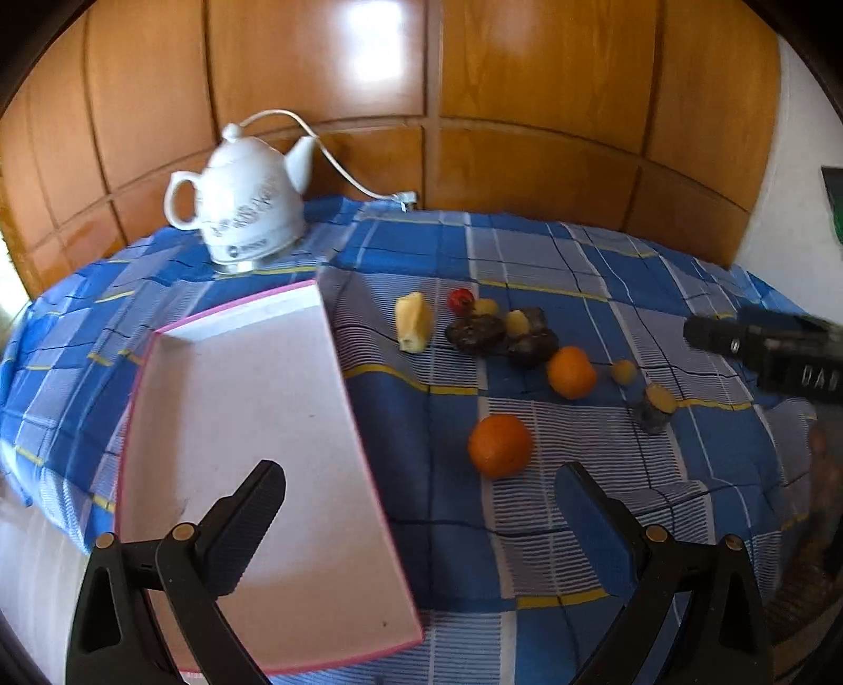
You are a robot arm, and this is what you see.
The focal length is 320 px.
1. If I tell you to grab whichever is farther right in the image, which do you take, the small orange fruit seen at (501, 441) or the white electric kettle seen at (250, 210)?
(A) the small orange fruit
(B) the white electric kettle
A
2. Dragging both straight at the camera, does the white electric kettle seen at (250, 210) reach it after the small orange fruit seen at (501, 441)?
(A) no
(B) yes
B
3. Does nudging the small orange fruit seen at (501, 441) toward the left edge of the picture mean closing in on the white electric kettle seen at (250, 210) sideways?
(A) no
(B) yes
B
